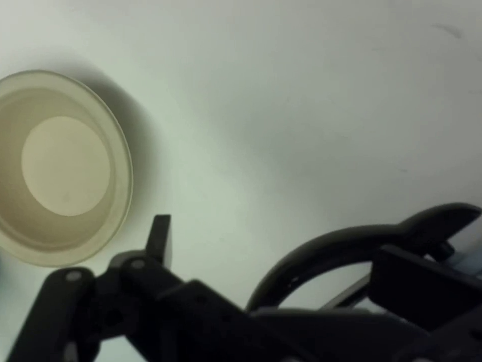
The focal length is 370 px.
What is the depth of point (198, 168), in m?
0.302
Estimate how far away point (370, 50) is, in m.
0.257
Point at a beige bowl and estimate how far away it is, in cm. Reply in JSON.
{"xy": [46, 165], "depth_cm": 33.5}
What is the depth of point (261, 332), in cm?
7.8
